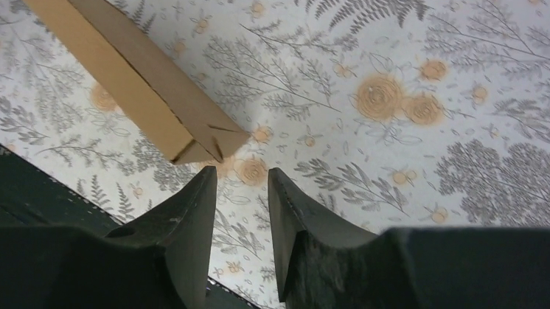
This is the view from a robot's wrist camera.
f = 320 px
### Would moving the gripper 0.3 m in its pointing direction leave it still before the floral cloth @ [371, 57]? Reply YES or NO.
NO.

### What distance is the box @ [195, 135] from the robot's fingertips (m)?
Approx. 0.041 m.

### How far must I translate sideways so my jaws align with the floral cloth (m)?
0.126 m right.

